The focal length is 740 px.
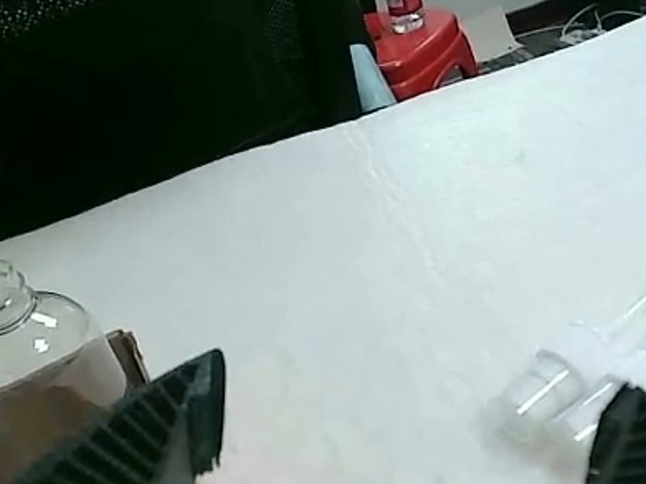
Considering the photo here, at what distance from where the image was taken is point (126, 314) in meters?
0.390

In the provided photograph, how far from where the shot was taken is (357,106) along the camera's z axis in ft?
2.447

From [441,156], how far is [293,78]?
0.977ft

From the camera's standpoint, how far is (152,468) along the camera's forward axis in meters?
0.099

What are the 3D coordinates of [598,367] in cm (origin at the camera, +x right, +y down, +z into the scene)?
(9.6, 4.4, 26.8)

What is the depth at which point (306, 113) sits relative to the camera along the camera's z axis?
0.730m

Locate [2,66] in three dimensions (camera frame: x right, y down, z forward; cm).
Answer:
(-25.3, -13.9, 57.8)

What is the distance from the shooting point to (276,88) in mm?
694

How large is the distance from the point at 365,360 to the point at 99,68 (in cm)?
40.4

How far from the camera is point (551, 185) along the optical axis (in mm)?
385

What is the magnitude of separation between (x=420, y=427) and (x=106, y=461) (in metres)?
0.204

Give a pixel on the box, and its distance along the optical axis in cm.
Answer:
[42,408], 22.2 cm

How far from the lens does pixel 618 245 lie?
1.107 ft

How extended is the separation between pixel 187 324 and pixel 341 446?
0.118m

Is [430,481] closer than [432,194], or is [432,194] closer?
[430,481]

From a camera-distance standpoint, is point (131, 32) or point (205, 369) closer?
point (205, 369)

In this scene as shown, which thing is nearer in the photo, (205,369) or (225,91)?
(205,369)

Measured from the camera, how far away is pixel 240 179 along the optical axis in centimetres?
47.3
